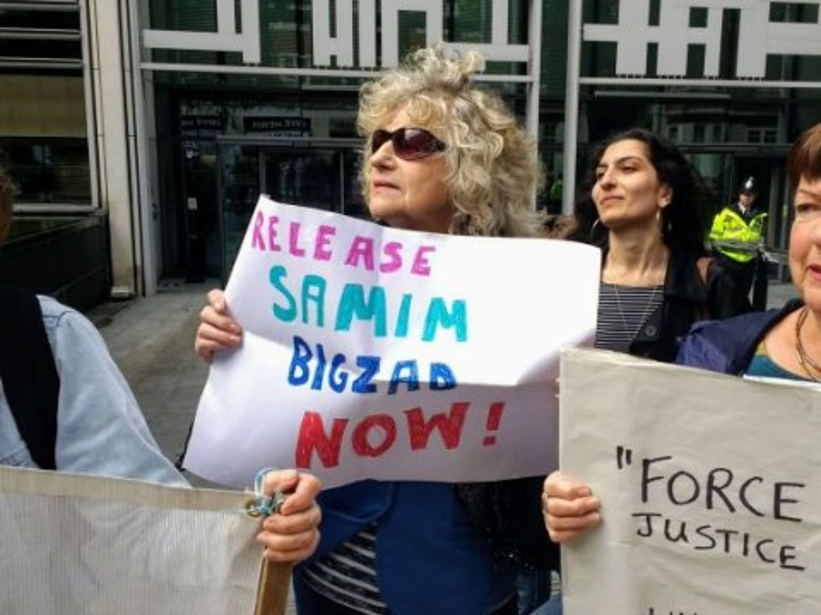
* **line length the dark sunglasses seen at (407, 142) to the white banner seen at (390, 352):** 0.34 meters
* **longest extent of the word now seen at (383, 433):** 0.29 meters
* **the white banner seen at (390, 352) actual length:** 0.54 meters
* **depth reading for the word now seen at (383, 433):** 1.77 meters
